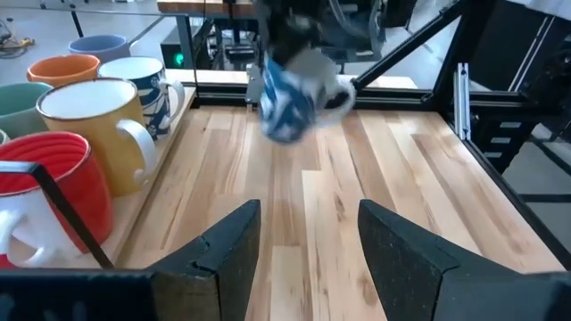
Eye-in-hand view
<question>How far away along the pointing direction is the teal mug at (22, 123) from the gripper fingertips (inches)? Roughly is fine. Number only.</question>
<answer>8</answer>
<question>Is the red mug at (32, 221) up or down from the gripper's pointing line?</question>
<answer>down</answer>
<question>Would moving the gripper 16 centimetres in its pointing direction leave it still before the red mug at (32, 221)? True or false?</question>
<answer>false</answer>
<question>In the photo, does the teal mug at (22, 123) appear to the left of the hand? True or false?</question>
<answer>true</answer>
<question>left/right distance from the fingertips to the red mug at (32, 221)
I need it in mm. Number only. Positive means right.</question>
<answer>-214</answer>
